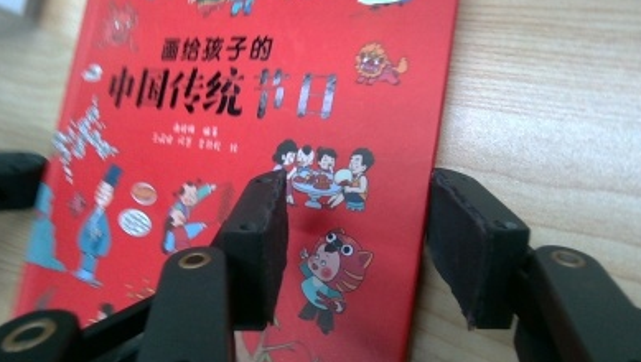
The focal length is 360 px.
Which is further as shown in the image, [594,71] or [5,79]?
[5,79]

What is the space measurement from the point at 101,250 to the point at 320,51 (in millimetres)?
124

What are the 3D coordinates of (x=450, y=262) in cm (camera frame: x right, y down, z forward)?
(3.0, 1.8, 8.1)

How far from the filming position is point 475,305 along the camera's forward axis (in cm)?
7.1

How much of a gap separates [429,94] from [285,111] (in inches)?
1.78

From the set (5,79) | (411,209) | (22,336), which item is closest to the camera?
(22,336)

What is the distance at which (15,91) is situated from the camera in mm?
221

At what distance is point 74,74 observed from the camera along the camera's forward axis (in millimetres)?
176

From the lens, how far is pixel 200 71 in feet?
0.465

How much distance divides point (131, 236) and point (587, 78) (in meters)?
0.167

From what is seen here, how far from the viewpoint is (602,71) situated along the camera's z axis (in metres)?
0.096

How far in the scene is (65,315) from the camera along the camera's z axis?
5.7cm

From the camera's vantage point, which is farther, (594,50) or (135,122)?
(135,122)

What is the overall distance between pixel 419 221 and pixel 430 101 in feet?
0.108

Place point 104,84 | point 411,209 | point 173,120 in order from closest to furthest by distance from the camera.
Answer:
1. point 411,209
2. point 173,120
3. point 104,84

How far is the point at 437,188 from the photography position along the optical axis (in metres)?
0.087

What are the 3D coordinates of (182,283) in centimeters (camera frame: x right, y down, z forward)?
(-2.3, 1.7, 6.1)

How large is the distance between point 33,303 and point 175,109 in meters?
0.113

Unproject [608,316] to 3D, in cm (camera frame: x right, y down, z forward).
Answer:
(4.2, 2.0, 5.1)

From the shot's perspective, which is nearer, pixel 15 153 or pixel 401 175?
pixel 401 175

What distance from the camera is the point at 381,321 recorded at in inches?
4.13

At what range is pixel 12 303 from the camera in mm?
196

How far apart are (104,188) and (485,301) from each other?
0.155 meters
